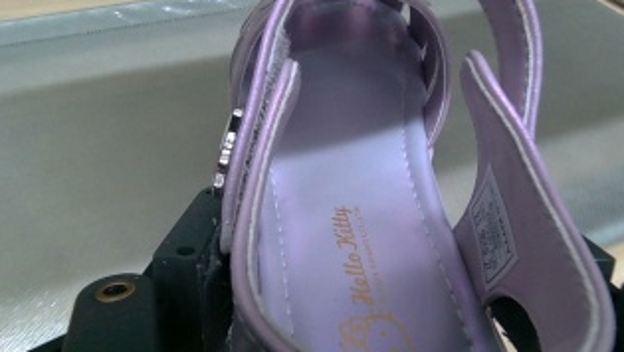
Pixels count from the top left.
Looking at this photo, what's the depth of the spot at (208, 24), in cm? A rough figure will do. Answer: 29cm
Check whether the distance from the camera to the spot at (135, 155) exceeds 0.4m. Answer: no
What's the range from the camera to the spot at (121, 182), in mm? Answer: 192mm
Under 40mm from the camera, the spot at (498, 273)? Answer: no
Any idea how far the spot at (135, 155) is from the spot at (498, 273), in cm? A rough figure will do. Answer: 17cm
